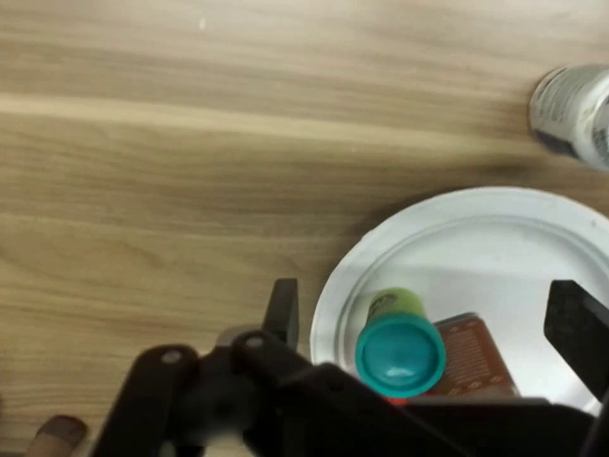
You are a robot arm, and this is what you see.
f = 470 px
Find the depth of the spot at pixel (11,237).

31.6cm.

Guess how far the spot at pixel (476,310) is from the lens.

30.2cm.

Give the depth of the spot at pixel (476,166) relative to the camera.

27.2cm.

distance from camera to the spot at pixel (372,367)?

26.3cm.

